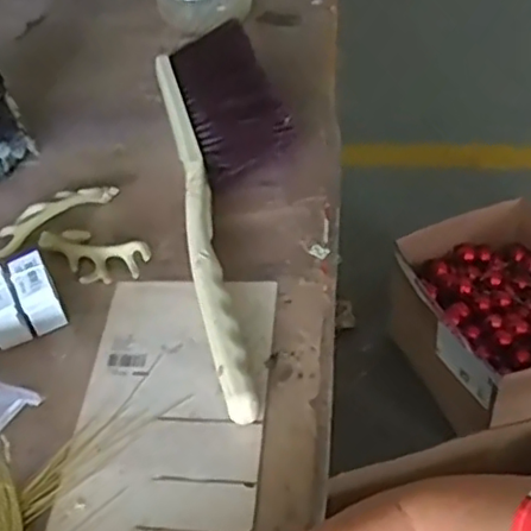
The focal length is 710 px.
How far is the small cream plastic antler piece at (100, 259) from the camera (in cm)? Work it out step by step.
Endpoints: (38, 239), (149, 261)
Actual span: about 8.1 cm
Span in pixels = sqrt((149 - 38)^2 + (261 - 239)^2) = 113 px
Depth = focal length * actual span / span in pixels = 710 * 8.1 / 113 = 50.9 cm
